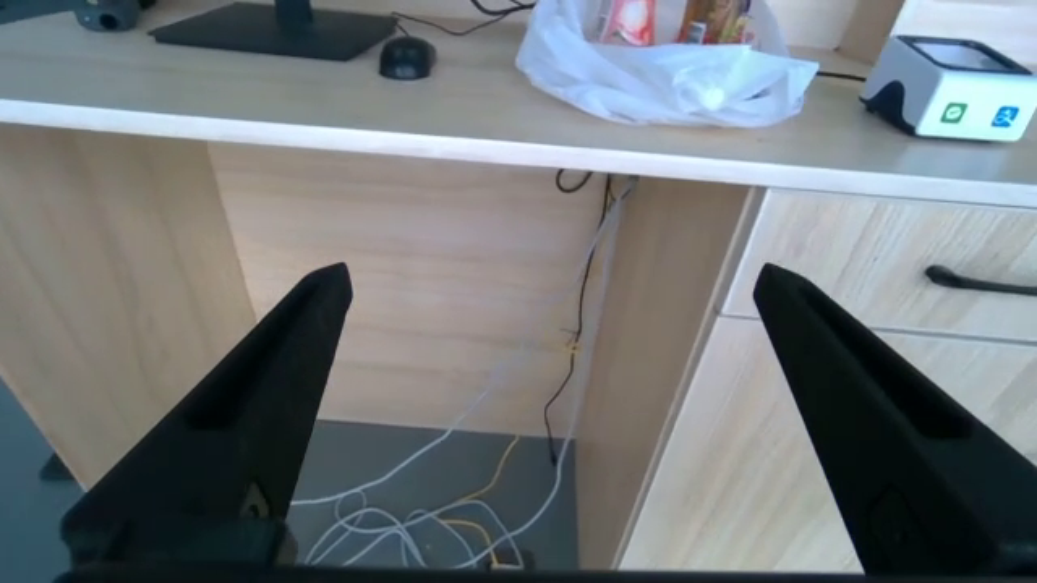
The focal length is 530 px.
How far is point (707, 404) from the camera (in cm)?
55.6
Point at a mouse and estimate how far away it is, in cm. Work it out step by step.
Location: (409, 51)
Endpoints: (379, 58), (435, 58)
Size in the image = 435 - 379 = 56 px
True size ~ 5.4 cm
Distance from the camera = focal length * true size / size in the image = 530 * 5.4 / 56 = 51.1 cm
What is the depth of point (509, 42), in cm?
65.2
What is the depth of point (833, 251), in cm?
44.1
